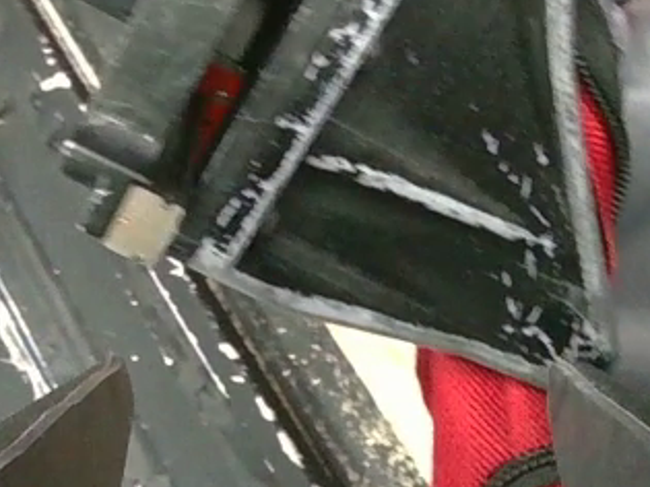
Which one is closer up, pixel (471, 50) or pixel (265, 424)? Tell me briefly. pixel (471, 50)
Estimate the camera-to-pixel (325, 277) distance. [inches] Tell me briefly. That's 5.6 inches.
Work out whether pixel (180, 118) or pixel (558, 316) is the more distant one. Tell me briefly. Pixel (558, 316), I'd say.
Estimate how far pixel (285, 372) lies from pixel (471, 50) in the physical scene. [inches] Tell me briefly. ~6.5 inches
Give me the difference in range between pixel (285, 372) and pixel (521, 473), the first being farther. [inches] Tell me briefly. About 4.6 inches.
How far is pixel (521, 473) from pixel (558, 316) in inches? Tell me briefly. My estimate is 1.1 inches.
